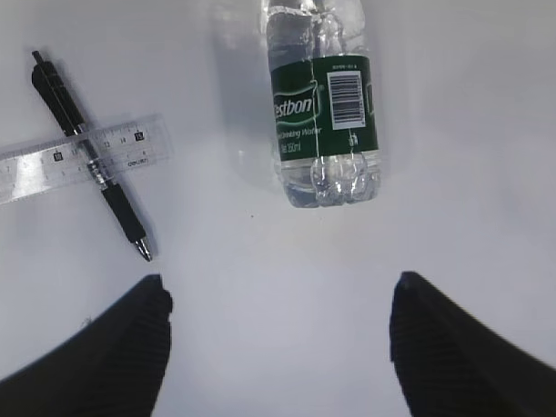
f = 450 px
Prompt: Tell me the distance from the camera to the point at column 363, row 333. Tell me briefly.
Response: 0.320m or so.

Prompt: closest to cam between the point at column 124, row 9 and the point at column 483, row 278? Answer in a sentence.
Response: The point at column 124, row 9 is in front.

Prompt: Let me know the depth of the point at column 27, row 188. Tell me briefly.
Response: Somewhere near 0.279m.

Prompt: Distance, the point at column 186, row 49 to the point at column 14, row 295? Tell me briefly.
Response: 0.193m or so.

